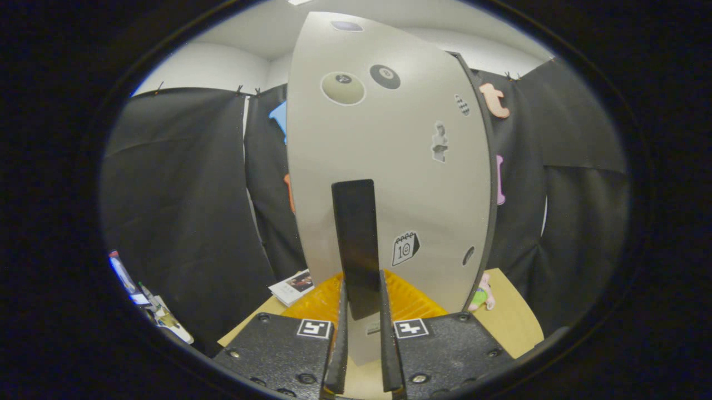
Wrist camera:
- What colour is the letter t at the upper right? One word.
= Orange
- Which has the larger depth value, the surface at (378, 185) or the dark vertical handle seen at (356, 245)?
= surface at (378, 185)
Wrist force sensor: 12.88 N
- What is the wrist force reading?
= The wrist force sensor reads 12.88 N.
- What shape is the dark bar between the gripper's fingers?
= A long, narrow rectangle
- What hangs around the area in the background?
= Black curtains or sheets
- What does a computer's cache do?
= Stores frequently used data for quick access
